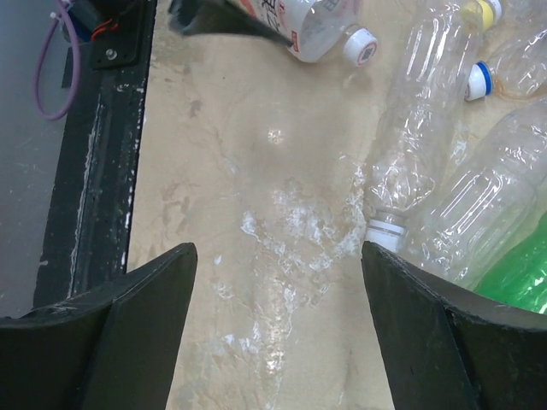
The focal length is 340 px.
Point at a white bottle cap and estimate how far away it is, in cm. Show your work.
Pixel: (479, 83)
Edges: (478, 62), (478, 98)
Size in pixels = 98 − 62 = 36 px
Actual size ≈ 3.1 cm
Distance from the camera = focal length × actual size / size in pixels = 340 × 3.1 / 36 = 29.3 cm
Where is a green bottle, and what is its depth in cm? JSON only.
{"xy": [515, 282], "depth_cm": 22.8}
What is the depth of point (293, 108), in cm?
36.0
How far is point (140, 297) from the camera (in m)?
0.094
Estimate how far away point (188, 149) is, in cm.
38.1
